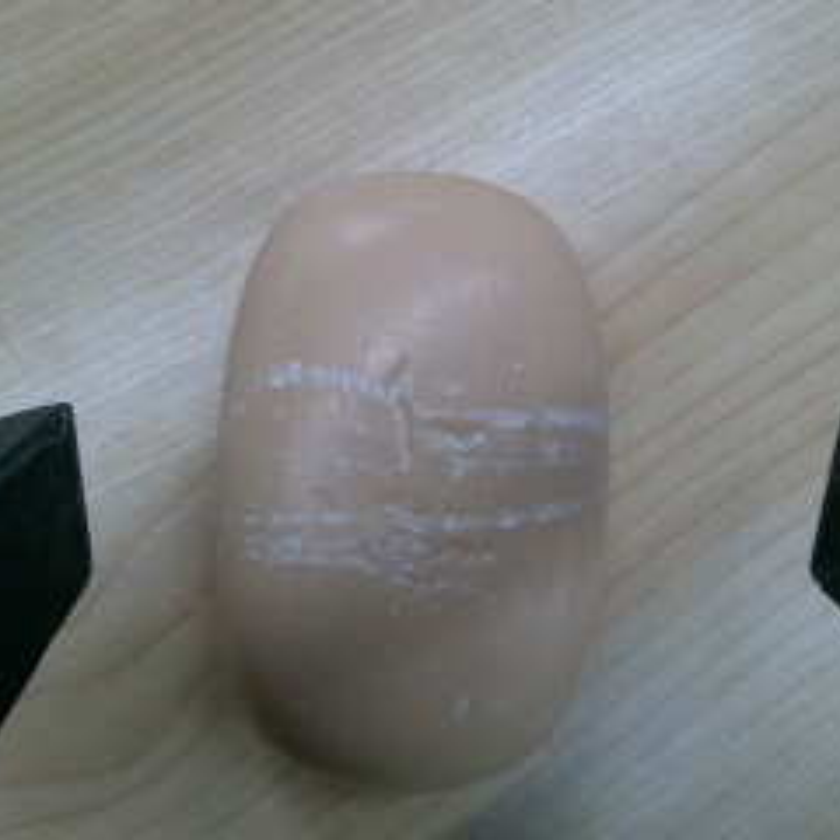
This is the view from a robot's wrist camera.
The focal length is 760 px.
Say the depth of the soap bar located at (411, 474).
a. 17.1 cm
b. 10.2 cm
b

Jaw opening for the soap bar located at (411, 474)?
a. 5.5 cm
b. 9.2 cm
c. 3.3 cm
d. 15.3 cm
a

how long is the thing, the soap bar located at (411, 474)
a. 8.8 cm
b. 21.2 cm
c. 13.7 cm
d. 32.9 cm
a

